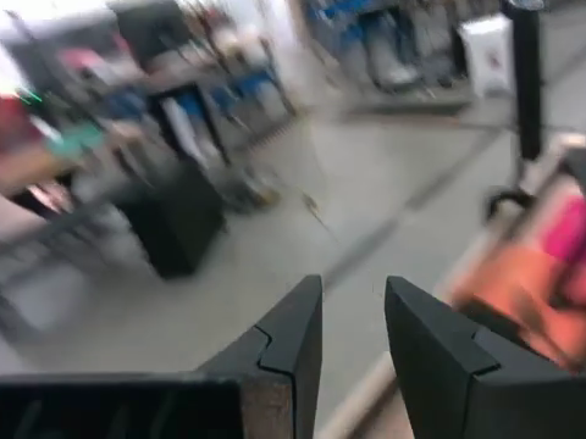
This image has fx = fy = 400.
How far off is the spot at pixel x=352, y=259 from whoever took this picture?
That's 2.09 m.

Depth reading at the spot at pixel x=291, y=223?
Approximately 2.63 m.

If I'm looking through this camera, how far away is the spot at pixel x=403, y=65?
4.69 m or so.

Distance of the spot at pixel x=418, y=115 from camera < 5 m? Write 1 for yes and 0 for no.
1

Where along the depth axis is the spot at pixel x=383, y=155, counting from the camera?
About 3.12 m.

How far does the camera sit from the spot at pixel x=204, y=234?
Estimated at 2.50 m.

